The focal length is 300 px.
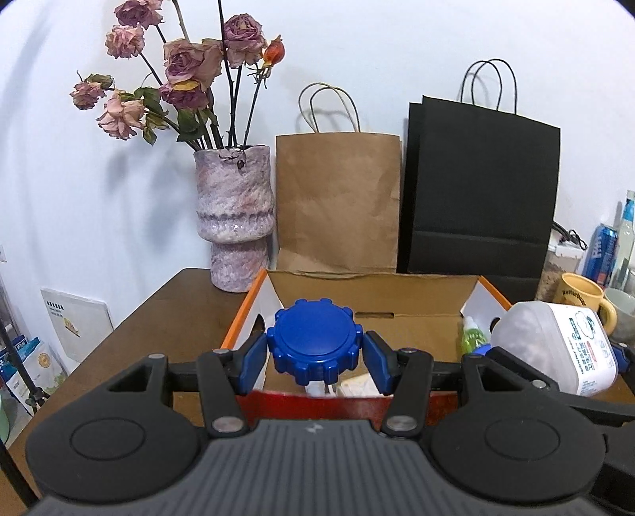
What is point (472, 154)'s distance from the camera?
1.224 feet

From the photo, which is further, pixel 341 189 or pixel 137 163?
pixel 137 163

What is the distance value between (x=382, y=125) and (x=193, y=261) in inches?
19.05

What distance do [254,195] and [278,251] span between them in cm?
14.6

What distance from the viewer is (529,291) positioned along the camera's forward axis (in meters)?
0.426

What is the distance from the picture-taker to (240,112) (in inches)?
19.32

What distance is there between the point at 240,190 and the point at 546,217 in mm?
499

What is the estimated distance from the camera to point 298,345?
147mm

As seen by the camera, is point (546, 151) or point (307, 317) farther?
point (546, 151)

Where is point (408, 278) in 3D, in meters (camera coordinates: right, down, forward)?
(0.135, 0.019, 0.417)

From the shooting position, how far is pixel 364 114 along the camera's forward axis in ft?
1.545

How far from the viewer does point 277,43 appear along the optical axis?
253 mm

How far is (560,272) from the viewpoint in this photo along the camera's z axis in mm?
415

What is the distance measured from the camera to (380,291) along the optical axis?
428 millimetres

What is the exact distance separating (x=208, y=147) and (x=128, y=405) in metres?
0.430

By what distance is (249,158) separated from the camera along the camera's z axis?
0.418m

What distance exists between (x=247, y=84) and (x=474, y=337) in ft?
1.835

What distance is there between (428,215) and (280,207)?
24.9cm

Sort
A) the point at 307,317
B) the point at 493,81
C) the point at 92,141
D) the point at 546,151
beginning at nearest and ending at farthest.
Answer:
the point at 307,317
the point at 546,151
the point at 493,81
the point at 92,141

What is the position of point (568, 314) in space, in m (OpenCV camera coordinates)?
(0.148, 0.029, 0.125)

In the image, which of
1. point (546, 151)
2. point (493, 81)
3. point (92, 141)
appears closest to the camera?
point (546, 151)

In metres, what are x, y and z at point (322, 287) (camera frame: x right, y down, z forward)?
(0.009, 0.033, 0.431)
